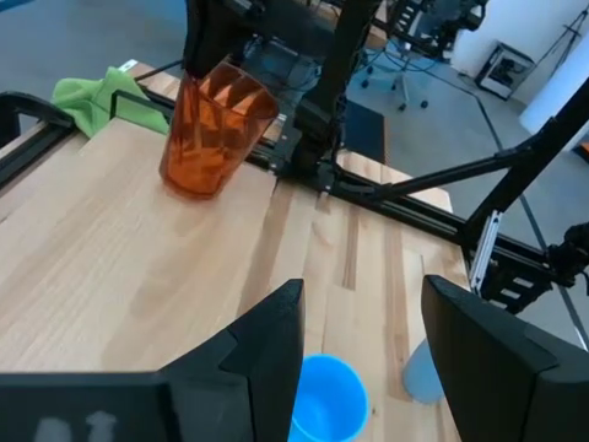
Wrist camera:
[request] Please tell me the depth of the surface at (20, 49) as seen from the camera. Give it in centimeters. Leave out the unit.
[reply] 237.8
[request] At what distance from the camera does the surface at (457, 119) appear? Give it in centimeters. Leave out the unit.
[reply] 431.6
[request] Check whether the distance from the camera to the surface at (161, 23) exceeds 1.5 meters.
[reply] Yep
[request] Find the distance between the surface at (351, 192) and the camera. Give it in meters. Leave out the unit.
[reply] 0.778
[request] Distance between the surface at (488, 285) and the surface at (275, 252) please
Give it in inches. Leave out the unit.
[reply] 21.6
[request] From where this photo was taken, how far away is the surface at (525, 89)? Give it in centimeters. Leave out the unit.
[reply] 559.1
